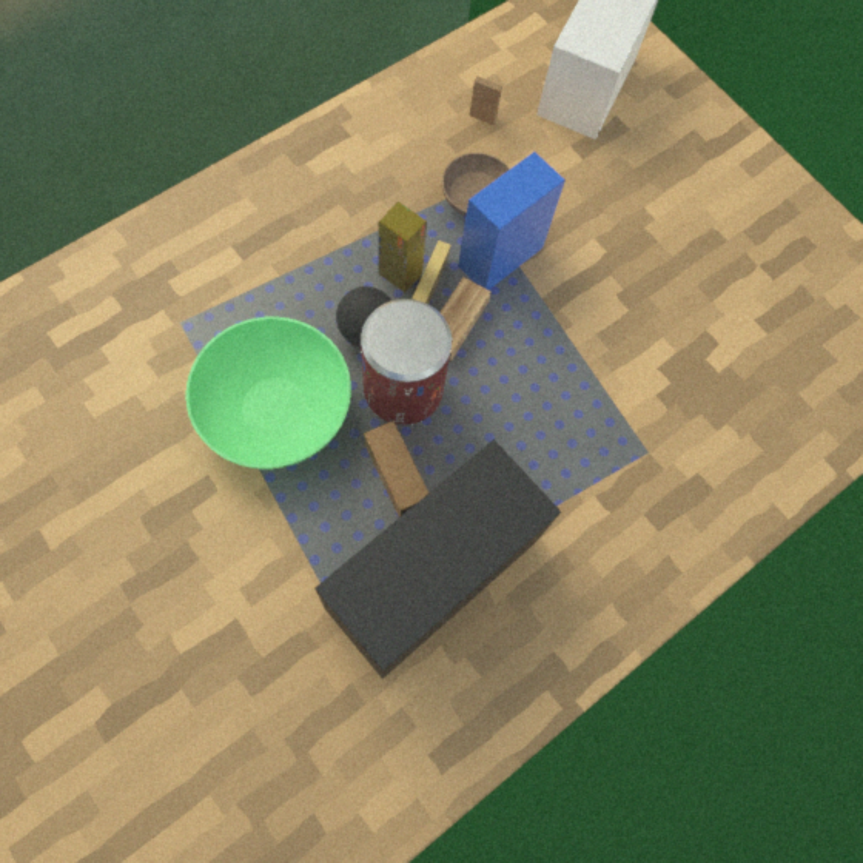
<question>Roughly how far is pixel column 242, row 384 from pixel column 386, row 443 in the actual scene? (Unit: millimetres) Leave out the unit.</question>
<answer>149</answer>
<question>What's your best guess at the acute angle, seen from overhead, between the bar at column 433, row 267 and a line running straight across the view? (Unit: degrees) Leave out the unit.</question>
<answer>69</answer>
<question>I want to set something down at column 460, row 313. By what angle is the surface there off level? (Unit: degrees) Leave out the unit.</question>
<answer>0</answer>
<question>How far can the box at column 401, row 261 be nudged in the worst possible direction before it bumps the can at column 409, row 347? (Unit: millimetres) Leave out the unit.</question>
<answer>64</answer>
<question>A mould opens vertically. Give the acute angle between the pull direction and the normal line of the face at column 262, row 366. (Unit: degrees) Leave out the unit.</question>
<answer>30</answer>
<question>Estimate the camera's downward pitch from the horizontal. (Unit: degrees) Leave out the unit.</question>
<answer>70</answer>
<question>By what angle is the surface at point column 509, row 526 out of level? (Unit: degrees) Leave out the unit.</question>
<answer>0</answer>
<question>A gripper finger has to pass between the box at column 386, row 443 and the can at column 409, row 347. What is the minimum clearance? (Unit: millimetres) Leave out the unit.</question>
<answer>7</answer>
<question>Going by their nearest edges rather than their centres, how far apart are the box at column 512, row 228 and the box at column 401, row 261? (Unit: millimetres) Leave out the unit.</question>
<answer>36</answer>
